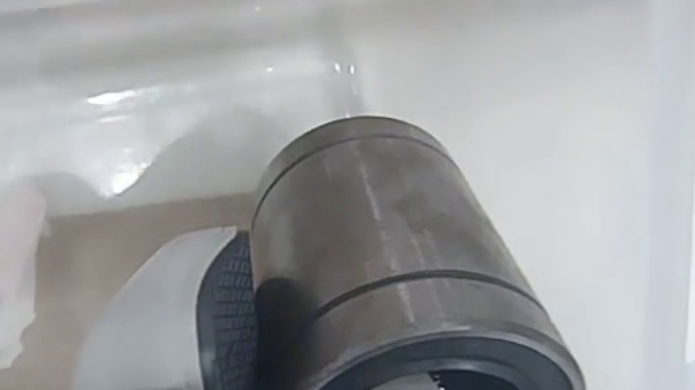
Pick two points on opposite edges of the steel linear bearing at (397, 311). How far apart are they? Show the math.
Physical size ≈ 4.9 cm
Edges: (257, 332), (533, 291)
Apparent size = √((533 - 257)² + (332 - 291)²) = 279 px
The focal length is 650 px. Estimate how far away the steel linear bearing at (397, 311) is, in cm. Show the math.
Depth = focal length · physical size / apparent size = 650 · 4.9 / 279 = 11.4 cm
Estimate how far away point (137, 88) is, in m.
0.170
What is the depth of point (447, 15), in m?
0.208
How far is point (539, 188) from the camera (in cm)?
24.0
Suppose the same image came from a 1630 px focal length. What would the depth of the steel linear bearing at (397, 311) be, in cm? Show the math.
Depth = focal length · physical size / apparent size = 1630 · 4.9 / 279 = 28.6 cm
